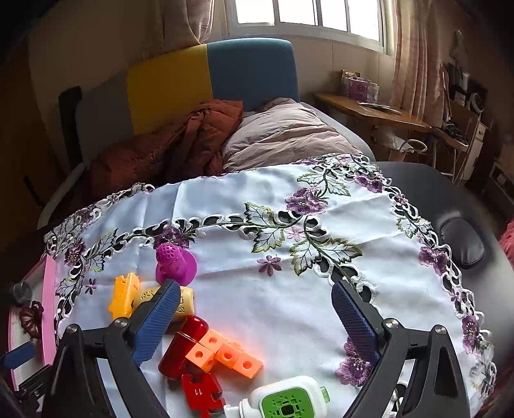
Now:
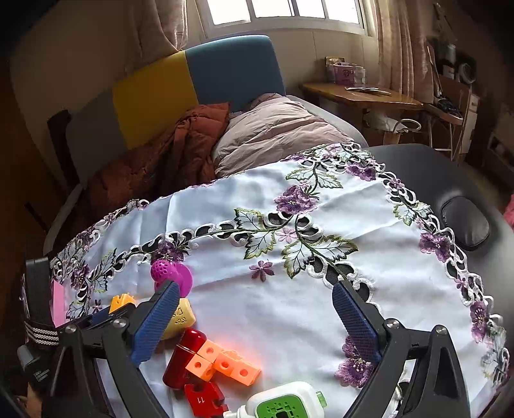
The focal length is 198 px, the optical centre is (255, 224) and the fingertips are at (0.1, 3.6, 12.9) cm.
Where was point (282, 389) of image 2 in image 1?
[288, 382]
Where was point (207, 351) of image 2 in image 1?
[209, 340]
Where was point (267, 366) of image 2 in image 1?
[269, 359]
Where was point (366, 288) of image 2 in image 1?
[368, 292]
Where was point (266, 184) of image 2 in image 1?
[277, 184]
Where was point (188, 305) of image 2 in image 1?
[191, 295]
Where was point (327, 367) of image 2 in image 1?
[328, 364]
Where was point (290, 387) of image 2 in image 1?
[296, 380]
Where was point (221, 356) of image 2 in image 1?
[224, 347]
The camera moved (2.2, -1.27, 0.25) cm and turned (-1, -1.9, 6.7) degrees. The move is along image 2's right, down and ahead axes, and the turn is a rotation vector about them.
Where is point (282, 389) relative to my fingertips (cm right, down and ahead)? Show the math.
In image 1: (288, 382)
Lens distortion: too large to triangulate
Depth by eye ≈ 11.3 cm
Right of the camera ≈ 2.1 cm
Down from the camera ≈ 12.8 cm
From the fingertips = (right, down, depth) − fingertips = (2.1, 12.8, 11.3) − (0.1, 3.6, 12.9) = (2.0, 9.2, -1.6) cm
Between the fingers? no
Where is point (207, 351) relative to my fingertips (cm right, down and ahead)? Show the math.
In image 1: (209, 340)
Lens distortion: too large to triangulate
Depth by eye ≈ 15.8 cm
Right of the camera ≈ -4.7 cm
Down from the camera ≈ 12.2 cm
From the fingertips = (right, down, depth) − fingertips = (-4.7, 12.2, 15.8) − (0.1, 3.6, 12.9) = (-4.8, 8.6, 2.9) cm
Between the fingers? no
